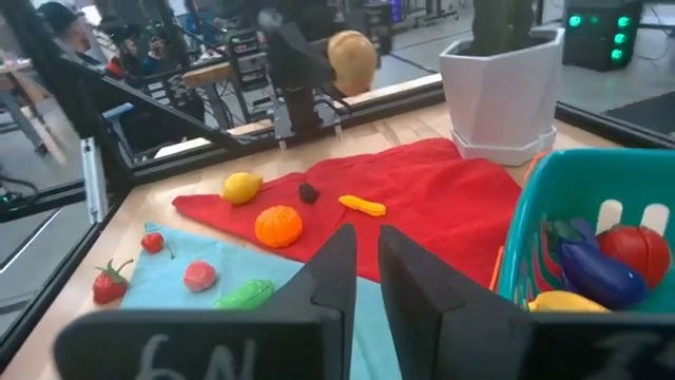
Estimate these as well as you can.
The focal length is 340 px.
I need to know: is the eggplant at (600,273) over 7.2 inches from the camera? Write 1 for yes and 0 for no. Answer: 1
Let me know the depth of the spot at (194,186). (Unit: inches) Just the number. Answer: 23
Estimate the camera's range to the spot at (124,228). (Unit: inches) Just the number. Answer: 20
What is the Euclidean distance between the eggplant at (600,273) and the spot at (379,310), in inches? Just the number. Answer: 6
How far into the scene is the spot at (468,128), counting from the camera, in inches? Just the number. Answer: 17
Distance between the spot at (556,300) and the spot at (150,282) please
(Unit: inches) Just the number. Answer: 15
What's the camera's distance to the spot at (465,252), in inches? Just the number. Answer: 13
